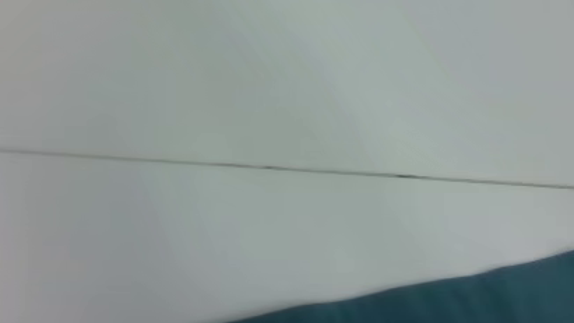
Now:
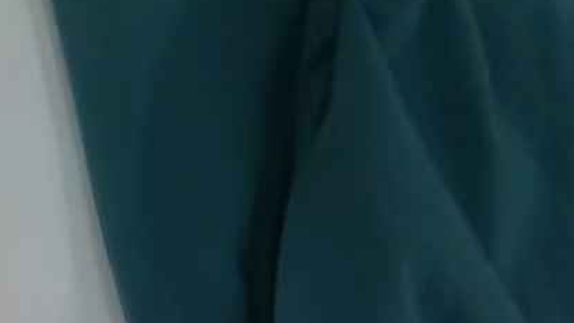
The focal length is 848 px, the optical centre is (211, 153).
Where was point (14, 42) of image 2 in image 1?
out of view
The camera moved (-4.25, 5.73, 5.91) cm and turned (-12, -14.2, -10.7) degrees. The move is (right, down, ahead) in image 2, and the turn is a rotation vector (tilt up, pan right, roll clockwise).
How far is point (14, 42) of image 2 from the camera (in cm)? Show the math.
In image 1: out of view, so can't triangulate
Estimated depth: about 22.2 cm
